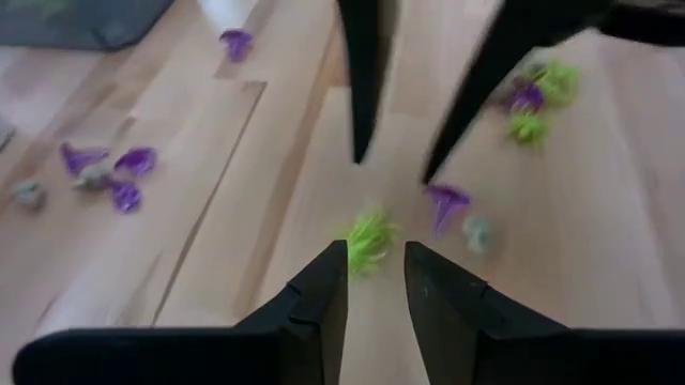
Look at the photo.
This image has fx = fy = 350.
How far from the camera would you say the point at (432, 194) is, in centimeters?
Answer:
It's roughly 18.2 cm from the lens.
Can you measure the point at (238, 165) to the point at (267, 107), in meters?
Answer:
Just about 0.048 m.
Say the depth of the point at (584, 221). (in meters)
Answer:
Estimated at 0.167 m.
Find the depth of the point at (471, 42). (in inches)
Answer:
It's about 9.8 in away.
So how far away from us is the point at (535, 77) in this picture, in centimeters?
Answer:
Close to 21.3 cm.
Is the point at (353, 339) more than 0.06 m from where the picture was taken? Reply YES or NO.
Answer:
YES
